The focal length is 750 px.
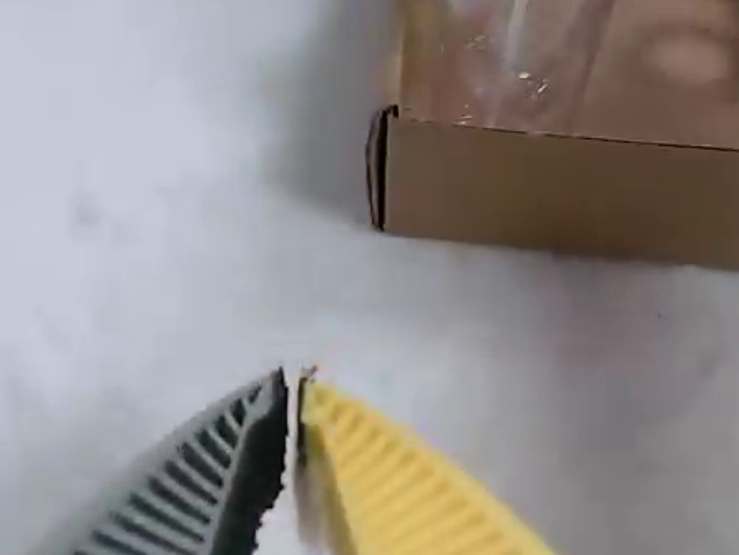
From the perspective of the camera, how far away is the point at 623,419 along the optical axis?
0.194 metres

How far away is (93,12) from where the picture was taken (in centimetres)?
27.4

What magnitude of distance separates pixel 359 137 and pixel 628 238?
0.291 feet

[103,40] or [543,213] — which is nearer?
[543,213]

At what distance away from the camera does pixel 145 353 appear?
0.661 feet

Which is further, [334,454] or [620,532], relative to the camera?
[620,532]

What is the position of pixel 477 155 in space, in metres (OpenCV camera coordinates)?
(0.027, -0.030, 0.187)

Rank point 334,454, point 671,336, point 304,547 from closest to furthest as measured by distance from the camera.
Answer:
point 334,454
point 304,547
point 671,336

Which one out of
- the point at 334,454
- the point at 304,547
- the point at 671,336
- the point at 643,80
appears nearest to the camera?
the point at 334,454

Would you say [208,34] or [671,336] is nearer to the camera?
[671,336]

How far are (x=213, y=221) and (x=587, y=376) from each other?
115 mm

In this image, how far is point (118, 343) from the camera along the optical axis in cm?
20.3

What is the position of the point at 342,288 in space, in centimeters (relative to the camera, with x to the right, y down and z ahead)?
(-0.8, 0.3, 21.3)

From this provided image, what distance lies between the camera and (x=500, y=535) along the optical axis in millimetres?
94

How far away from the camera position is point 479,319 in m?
0.208

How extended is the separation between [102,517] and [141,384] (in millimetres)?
109

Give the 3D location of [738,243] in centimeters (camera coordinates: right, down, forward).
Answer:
(10.0, -0.9, 20.8)

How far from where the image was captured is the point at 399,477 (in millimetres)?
105

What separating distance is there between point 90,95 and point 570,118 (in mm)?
163

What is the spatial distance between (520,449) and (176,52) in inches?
7.04

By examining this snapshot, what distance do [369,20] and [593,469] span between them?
0.174m

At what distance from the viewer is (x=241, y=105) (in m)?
0.250

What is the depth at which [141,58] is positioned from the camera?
0.858 ft
